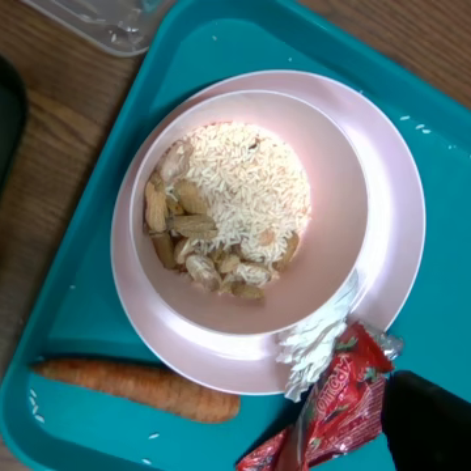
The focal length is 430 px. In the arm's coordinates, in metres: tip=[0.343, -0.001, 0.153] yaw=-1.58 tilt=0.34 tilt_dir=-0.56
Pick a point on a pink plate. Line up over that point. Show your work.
Pink plate: at (225, 361)
Spot straight below the gripper: (137, 269)
Offset right in the image ~ 0.057 m
Offset up in the image ~ -0.069 m
Image right, in the arm's axes = (cos(yaw), sin(yaw)) = (cos(-1.58), sin(-1.58)) = (-0.009, -1.000)
Image up, in the arm's axes = (-sin(yaw), cos(yaw)) = (1.000, -0.009)
Move = offset right * image right + offset up * image up = 0.057 * (-0.009, -1.000) + (-0.069) * (1.000, -0.009) = (-0.070, -0.056) m
Goal = tip + move = (0.343, -0.001) + (-0.070, -0.056) = (0.273, -0.057) m
Distance to move = sqrt((-0.070)**2 + (-0.056)**2) = 0.090 m
Already lined up (within 0.02 m)? 0.090 >= 0.02, so no
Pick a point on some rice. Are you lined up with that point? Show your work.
Rice: at (246, 170)
Spot straight below the gripper: (137, 269)
Offset right in the image ~ 0.062 m
Offset up in the image ~ 0.047 m
Image right, in the arm's axes = (cos(yaw), sin(yaw)) = (cos(-1.58), sin(-1.58)) = (-0.009, -1.000)
Image up, in the arm's axes = (-sin(yaw), cos(yaw)) = (1.000, -0.009)
Move = offset right * image right + offset up * image up = 0.062 * (-0.009, -1.000) + 0.047 * (1.000, -0.009) = (0.046, -0.062) m
Goal = tip + move = (0.343, -0.001) + (0.046, -0.062) = (0.389, -0.063) m
Distance to move = sqrt(0.046**2 + (-0.062)**2) = 0.077 m
Lined up (within 0.02 m)? 0.077 >= 0.02, so no
